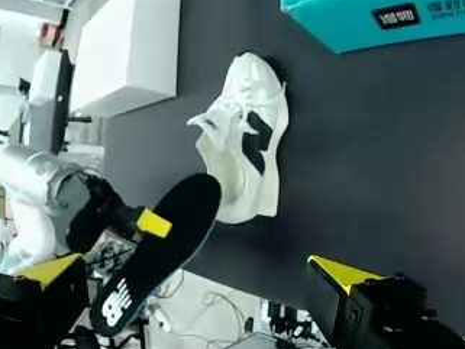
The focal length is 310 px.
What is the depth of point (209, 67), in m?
0.654
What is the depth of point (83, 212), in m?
0.399
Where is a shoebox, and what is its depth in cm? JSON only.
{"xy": [428, 2], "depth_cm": 23.6}
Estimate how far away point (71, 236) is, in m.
0.389
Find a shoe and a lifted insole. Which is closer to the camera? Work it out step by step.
Shoe: pixel (239, 132), depth ≈ 46.2 cm
Lifted insole: pixel (154, 254), depth ≈ 36.7 cm
Depths: 36.7 < 46.2
Closer: lifted insole
